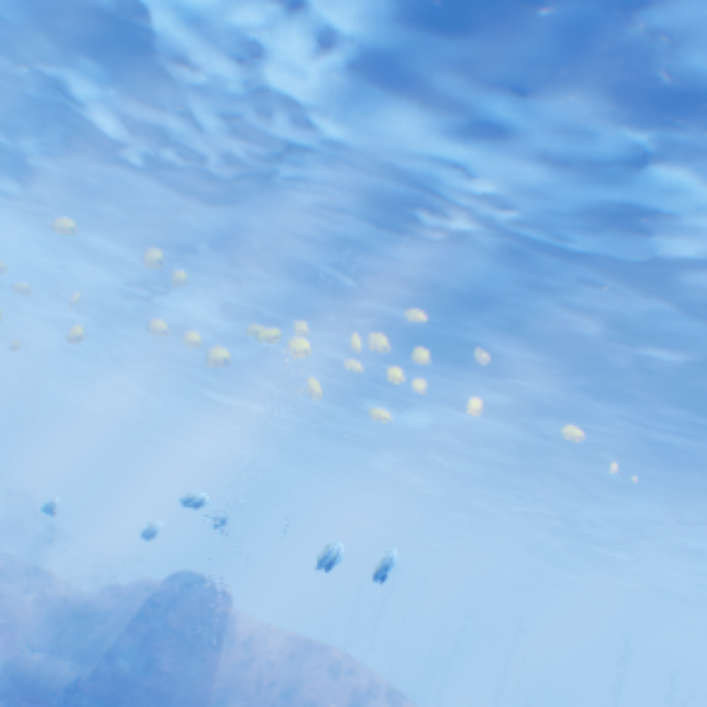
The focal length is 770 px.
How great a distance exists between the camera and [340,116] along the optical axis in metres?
15.2

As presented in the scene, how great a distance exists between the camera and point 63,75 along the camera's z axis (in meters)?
17.4

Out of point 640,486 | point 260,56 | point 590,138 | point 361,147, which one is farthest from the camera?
point 640,486

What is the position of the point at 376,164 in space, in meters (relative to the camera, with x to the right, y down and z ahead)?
(0.41, -3.53, 16.20)

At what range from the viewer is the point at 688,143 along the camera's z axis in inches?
496

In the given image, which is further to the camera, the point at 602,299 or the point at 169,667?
the point at 602,299

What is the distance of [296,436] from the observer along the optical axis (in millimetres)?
45807

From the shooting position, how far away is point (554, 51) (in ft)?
39.2

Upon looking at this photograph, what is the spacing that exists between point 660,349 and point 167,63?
41.2ft

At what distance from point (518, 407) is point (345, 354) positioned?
20.9 ft

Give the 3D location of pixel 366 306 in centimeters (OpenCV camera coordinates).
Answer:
(34, -114, 2313)

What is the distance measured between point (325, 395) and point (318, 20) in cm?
2240

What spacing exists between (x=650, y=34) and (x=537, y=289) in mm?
7852

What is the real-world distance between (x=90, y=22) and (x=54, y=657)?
12835 millimetres

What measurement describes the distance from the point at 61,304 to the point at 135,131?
65.2ft

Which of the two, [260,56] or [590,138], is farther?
[260,56]

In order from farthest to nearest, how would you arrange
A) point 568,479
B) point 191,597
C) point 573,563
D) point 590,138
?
point 573,563
point 568,479
point 191,597
point 590,138

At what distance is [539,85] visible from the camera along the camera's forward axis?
1264cm

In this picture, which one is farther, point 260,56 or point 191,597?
point 191,597

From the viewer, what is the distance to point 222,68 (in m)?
15.2

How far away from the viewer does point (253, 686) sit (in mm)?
17091

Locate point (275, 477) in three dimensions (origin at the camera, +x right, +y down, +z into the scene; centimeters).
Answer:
(-706, 1146, 6761)

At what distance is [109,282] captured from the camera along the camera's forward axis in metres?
30.2
